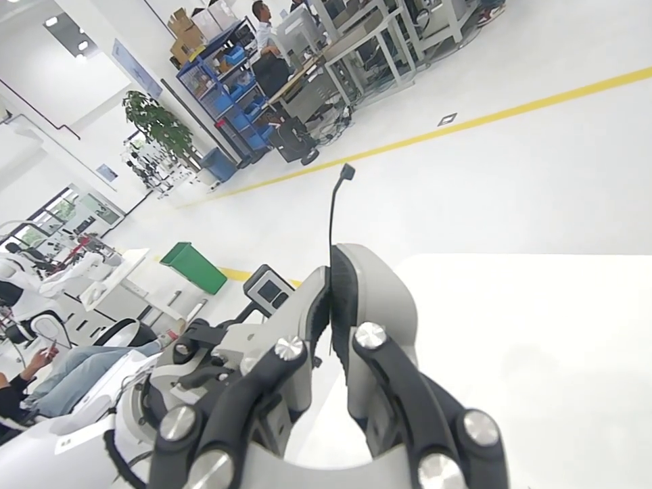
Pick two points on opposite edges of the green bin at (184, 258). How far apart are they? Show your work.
Actual span ≈ 48.4 cm
Edge pixels: (171, 250), (223, 283)
Apparent span = √((223 − 171)² + (283 − 250)²) = 62 px
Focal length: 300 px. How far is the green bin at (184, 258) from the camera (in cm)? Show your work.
Depth = focal length × actual span / apparent span = 300 × 48.4 / 62 = 234.2 cm
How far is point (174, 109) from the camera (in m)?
4.595
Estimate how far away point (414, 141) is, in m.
2.427
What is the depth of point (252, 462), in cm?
6.2
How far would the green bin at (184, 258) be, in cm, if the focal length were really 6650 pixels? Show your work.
Depth = focal length × actual span / apparent span = 6650 × 48.4 / 62 = 5191.3 cm
